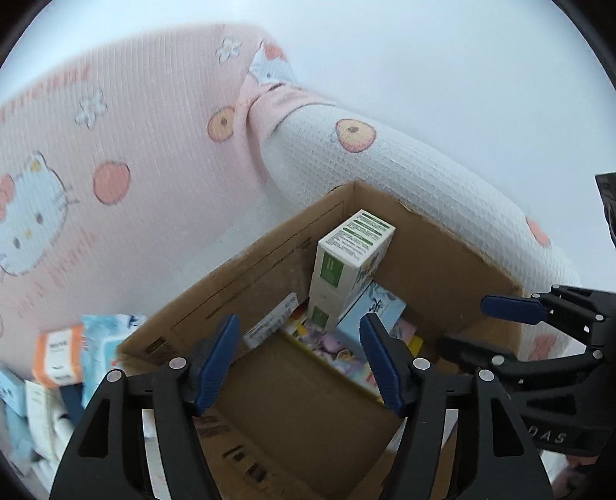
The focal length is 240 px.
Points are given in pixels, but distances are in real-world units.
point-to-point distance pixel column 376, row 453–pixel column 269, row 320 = 24.3 cm
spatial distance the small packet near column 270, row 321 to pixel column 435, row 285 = 20.1 cm
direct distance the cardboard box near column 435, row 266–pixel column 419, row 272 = 2.4 cm
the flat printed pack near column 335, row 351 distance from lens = 29.1 cm
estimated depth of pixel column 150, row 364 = 14.1 cm
